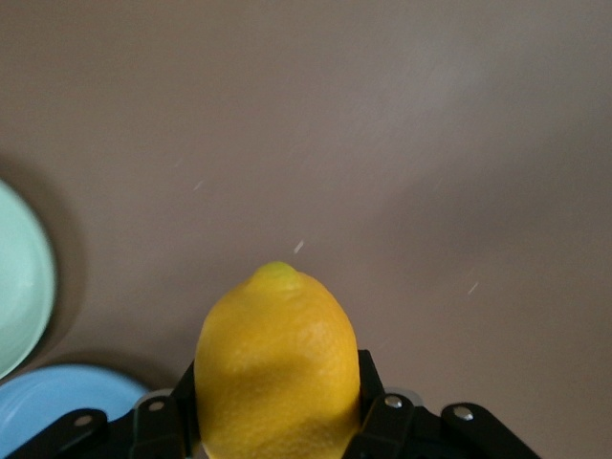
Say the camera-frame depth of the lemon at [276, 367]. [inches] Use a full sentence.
The photo places the lemon at [276, 367] at a depth of 4.2 in.

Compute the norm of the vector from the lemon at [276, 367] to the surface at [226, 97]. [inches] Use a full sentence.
A straight line from the lemon at [276, 367] to the surface at [226, 97] would be 10.4 in long.

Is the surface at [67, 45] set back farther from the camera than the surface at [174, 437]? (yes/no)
Yes

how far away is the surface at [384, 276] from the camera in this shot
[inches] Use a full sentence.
The camera's distance to the surface at [384, 276] comes out to 13.0 in.

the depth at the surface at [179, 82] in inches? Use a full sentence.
The camera's distance to the surface at [179, 82] comes out to 12.3 in.

